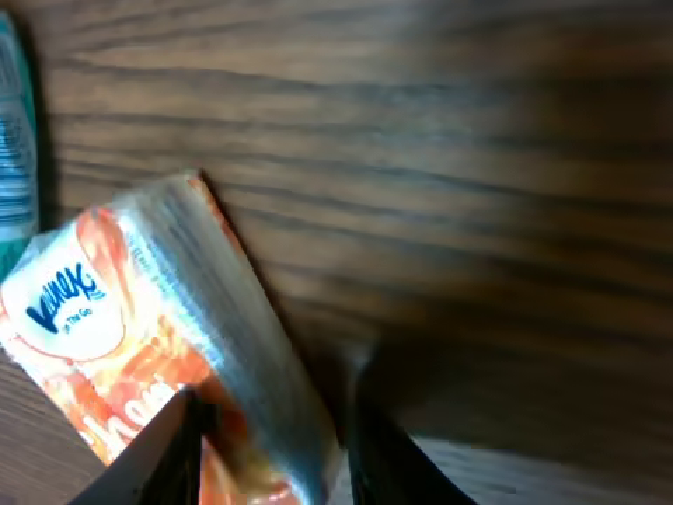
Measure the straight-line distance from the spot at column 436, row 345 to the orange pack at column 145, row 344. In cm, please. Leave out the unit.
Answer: 5.8
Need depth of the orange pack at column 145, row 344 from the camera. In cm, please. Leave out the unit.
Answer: 8.8
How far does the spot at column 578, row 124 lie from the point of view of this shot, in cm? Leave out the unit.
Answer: 7.0
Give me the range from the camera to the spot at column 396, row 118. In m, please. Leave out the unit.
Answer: 0.077
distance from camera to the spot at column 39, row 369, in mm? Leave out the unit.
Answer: 99
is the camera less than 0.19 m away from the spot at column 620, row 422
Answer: yes
